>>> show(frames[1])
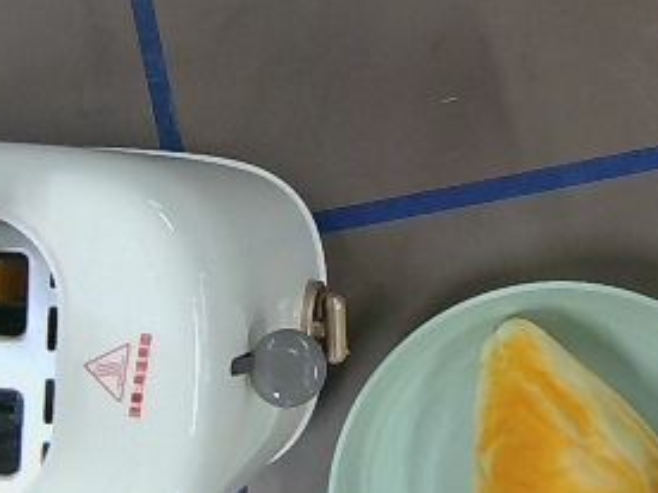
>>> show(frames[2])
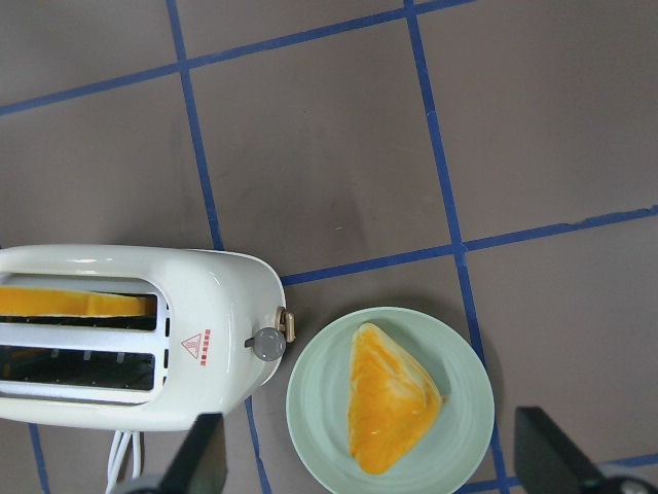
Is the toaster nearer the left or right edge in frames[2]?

Left

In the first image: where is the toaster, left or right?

Left

